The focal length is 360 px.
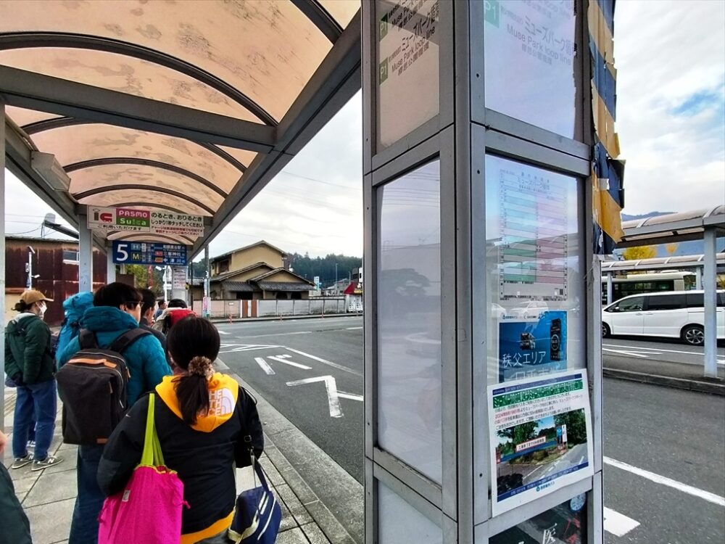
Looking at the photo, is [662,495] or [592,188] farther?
[662,495]

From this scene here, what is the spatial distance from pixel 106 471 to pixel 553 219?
2.08 metres

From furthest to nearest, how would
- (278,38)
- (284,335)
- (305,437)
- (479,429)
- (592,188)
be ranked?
(284,335) → (305,437) → (278,38) → (592,188) → (479,429)

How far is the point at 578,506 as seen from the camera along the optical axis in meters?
1.59

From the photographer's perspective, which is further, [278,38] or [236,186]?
[236,186]

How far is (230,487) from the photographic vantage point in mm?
1699

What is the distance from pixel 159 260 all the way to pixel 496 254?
10.6 metres

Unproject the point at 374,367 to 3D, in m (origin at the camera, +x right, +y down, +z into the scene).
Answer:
(0.06, 0.44, 1.69)

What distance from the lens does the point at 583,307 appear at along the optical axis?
1629mm

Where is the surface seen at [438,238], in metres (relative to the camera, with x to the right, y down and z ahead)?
(0.28, -0.13, 1.35)

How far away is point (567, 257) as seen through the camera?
158 cm

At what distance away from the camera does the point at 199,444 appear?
5.14ft

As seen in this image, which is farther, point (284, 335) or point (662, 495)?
point (284, 335)

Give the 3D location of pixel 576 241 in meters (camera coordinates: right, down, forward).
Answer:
(0.95, -0.13, 1.61)

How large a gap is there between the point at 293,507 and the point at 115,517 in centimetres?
188

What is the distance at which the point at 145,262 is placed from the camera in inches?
381

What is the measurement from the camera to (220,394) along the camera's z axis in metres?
1.60

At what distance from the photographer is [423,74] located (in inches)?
56.1

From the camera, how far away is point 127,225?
647cm

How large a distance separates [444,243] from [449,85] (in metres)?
0.54

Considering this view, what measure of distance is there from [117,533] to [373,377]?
114 centimetres

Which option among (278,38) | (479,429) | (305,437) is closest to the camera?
(479,429)

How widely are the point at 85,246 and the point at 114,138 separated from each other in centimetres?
330
